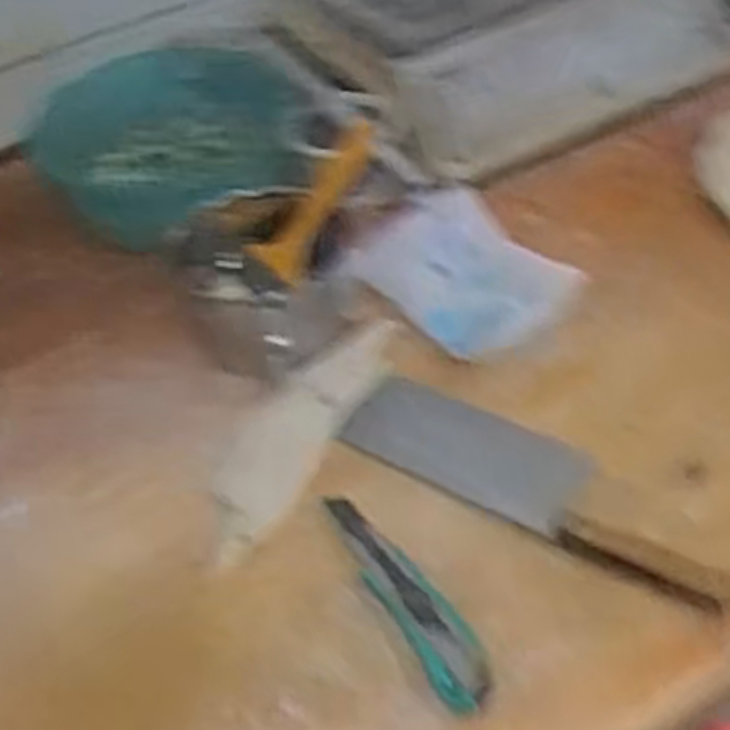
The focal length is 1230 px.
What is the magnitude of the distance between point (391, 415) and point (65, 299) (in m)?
0.324

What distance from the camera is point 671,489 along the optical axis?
2.574 ft

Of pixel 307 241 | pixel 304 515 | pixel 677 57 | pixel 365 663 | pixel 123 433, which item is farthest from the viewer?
pixel 677 57

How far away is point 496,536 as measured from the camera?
0.768 meters

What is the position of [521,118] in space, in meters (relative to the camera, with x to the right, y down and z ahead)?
(0.133, -0.208, 1.046)

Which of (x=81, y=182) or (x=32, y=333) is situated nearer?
(x=32, y=333)

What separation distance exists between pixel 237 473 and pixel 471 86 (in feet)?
1.352

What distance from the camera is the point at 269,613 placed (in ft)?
2.469

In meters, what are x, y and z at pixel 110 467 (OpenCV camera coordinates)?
(-0.176, 0.071, 0.866)

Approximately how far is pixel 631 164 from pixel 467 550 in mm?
447

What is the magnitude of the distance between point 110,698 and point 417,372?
0.319 metres

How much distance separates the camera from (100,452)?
2.883 feet

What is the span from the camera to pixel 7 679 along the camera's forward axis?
74.3cm

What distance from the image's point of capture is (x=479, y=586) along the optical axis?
0.736 metres

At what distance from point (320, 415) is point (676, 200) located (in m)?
0.367

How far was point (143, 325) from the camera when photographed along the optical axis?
0.992 metres

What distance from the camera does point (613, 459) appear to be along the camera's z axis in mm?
812

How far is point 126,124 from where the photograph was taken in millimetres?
1183

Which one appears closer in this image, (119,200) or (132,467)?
(132,467)

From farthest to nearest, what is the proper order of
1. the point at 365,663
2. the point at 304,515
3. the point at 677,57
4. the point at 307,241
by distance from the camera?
the point at 677,57, the point at 307,241, the point at 304,515, the point at 365,663

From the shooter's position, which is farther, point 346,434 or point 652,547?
point 346,434

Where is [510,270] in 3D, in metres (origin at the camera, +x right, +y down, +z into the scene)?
(0.111, -0.071, 0.937)

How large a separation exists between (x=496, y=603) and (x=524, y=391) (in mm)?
200
